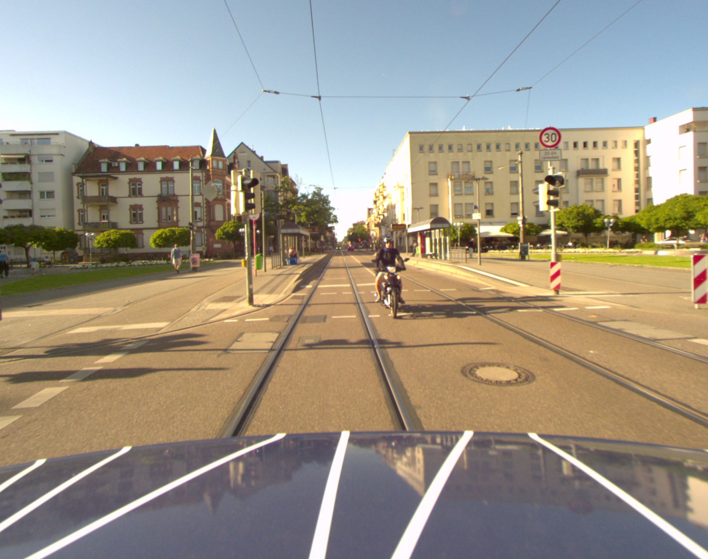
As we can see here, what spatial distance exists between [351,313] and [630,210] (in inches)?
2547

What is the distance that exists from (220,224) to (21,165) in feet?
101

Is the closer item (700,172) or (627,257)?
(627,257)

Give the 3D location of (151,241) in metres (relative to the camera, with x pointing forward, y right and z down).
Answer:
(54.78, -31.14, -5.85)

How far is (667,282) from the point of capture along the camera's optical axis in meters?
13.3

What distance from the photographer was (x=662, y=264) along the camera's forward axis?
63.9 ft

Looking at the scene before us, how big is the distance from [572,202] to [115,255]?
2752 inches

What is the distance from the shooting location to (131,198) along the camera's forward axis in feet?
177

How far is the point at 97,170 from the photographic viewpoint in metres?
53.7

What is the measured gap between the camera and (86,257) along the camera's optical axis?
5260 cm

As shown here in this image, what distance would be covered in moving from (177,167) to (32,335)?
177 ft

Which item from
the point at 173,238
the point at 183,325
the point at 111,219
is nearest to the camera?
the point at 183,325

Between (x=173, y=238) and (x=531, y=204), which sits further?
(x=531, y=204)

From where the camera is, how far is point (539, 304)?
960cm

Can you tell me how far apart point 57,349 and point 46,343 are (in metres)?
0.72

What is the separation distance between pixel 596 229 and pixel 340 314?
175 ft

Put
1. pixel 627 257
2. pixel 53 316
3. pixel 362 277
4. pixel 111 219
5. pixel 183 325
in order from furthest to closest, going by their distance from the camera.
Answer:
pixel 111 219, pixel 627 257, pixel 362 277, pixel 53 316, pixel 183 325

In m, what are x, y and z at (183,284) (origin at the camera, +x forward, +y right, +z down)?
(16.69, -7.90, 0.18)

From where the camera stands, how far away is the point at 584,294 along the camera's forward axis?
11076mm

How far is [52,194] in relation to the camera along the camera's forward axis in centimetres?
5393

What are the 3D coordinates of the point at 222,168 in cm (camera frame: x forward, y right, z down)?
(5461, -2040, -1723)

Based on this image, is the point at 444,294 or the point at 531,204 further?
the point at 531,204

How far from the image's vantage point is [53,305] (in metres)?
11.9
